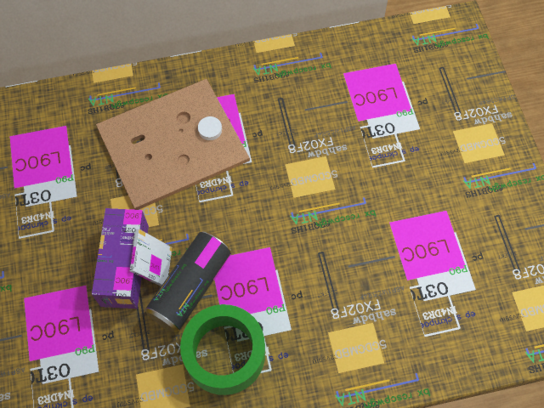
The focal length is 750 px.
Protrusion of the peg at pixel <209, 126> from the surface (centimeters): 1.0 centimetres
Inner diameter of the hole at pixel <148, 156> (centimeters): 1.1 centimetres
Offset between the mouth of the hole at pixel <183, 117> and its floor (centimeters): 0.7 centimetres
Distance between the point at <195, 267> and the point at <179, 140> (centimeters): 22.1 centimetres
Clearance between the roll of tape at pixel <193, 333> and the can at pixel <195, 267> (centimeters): 1.0 centimetres
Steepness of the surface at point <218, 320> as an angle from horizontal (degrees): 89°
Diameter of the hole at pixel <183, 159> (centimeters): 1.7 centimetres
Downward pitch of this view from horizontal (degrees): 66°
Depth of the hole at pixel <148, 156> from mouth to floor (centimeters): 0.7 centimetres
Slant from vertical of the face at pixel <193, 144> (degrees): 90°
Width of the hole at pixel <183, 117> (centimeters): 2.1 centimetres
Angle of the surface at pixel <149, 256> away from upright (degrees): 30°
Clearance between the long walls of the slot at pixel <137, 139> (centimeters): 1.0 centimetres
